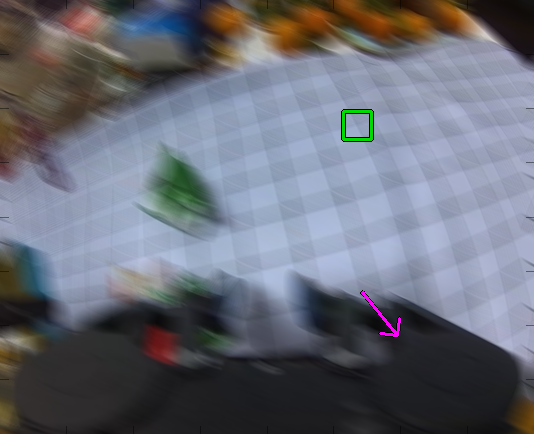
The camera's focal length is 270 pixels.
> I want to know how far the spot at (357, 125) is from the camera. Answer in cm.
Roughly 22.0 cm.
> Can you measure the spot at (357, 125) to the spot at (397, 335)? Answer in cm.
It comes to 19.9 cm.
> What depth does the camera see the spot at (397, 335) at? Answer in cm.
It's roughly 6.2 cm from the lens.
